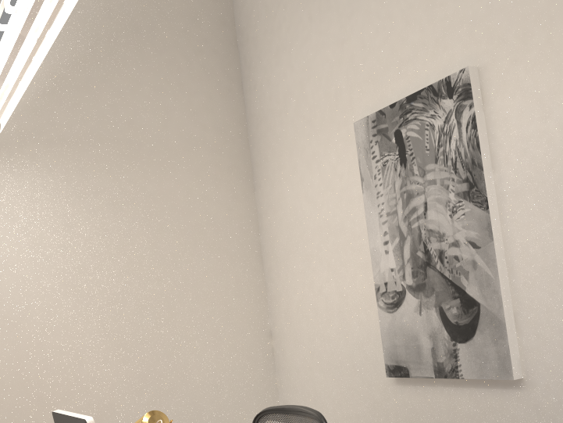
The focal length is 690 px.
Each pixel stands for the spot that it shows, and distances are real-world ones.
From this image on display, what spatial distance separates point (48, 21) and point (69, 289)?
1793 mm

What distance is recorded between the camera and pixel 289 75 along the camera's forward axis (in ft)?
12.5

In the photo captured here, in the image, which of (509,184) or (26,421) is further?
(26,421)

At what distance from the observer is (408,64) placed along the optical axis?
300cm

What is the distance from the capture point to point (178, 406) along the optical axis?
3.68 m

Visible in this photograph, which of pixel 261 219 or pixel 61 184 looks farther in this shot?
pixel 261 219

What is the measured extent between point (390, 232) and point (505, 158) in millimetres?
667

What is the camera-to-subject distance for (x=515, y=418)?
2.53 meters

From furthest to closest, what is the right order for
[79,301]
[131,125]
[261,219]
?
[261,219] > [131,125] > [79,301]

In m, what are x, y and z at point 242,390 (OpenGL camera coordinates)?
(-0.22, -1.02, -3.89)

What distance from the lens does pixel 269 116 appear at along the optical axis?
401cm

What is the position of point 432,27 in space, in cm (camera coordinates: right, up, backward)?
(62, 75, -288)

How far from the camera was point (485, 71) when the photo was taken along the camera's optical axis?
2641mm

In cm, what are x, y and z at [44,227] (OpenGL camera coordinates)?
(-120, -8, -351)

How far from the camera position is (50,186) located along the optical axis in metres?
3.57

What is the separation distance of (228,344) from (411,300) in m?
1.34

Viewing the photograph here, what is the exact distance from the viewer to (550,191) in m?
2.39

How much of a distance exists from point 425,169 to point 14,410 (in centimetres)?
222

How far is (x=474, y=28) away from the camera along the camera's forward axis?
2.69 metres

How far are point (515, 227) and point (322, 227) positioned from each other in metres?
1.24

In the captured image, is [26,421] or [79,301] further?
[79,301]

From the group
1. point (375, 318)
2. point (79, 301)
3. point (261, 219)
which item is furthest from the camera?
point (261, 219)

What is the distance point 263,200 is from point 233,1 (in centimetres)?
127
